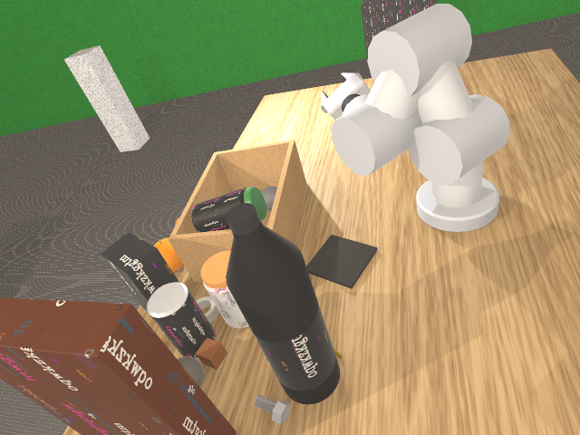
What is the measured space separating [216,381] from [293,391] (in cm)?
14.3

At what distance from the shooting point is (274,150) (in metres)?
0.884

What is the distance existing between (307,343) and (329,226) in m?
0.378

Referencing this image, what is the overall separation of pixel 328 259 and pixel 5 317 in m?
0.488

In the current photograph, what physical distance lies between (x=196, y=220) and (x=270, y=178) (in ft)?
0.872

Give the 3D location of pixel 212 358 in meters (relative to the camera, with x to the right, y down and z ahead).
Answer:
(-0.119, 0.217, 0.593)

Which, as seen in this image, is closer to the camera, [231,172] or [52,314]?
[52,314]

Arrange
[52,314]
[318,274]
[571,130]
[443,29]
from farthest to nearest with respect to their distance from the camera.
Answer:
[571,130] → [318,274] → [443,29] → [52,314]

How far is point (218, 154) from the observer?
0.911 meters

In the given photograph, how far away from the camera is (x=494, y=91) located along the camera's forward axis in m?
1.046

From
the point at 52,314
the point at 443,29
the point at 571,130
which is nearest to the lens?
the point at 52,314

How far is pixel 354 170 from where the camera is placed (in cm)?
68.9

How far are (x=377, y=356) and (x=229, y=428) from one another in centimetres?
22.5

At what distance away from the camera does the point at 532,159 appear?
796mm

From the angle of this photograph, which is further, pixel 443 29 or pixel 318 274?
pixel 318 274

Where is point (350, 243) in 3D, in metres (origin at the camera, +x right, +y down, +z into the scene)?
(0.115, 0.049, 0.735)

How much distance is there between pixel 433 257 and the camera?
0.667 meters

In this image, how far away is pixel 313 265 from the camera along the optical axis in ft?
2.343

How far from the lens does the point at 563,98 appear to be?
3.081 ft

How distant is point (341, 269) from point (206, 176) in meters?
0.366

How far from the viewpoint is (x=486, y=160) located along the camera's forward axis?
83.2 centimetres

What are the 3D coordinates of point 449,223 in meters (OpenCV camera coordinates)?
(0.284, 0.011, 0.687)
